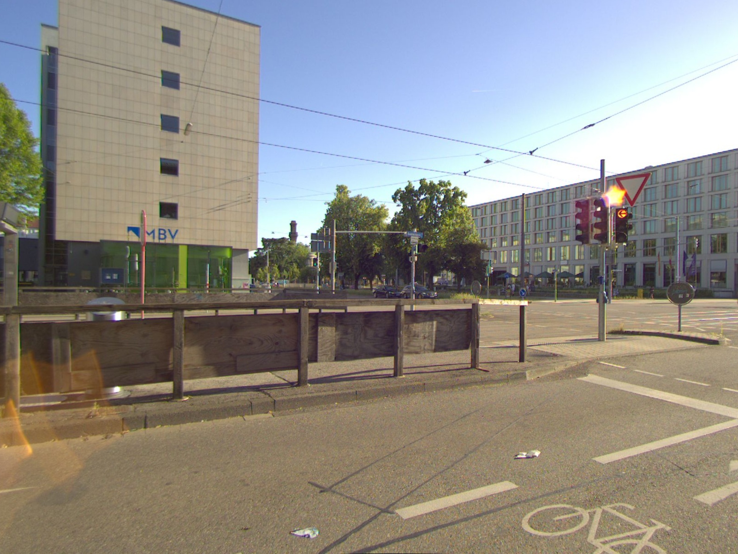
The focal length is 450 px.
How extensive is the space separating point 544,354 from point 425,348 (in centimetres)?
307

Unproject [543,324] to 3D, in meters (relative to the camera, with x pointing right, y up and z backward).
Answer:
(5.93, -1.56, -15.07)

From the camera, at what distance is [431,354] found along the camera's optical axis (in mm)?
8186

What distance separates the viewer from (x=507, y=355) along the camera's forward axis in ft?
27.0

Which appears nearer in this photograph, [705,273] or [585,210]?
[585,210]

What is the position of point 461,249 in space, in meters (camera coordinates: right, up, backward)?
(12.40, 3.58, -60.14)

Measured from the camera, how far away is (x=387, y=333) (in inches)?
253

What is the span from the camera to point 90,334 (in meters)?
4.85

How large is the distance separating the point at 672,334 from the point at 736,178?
257 ft

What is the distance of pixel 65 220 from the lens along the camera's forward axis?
1331 inches

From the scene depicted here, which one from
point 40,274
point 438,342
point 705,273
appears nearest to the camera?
point 438,342

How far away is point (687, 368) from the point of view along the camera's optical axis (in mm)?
7590

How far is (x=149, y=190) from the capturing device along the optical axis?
36188mm

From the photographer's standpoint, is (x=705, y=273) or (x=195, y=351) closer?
(x=195, y=351)

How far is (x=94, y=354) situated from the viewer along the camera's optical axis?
4.84m

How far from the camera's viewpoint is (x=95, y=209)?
34620mm

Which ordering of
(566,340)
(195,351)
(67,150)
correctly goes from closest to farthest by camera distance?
(195,351), (566,340), (67,150)

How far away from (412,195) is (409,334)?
60.7 metres

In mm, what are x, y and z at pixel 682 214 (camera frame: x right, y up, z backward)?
(54789, 10395, -76125)

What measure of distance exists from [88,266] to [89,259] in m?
0.49

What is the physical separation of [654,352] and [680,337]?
291 centimetres

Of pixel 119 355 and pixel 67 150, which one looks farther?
pixel 67 150

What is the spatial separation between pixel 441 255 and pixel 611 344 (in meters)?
51.6
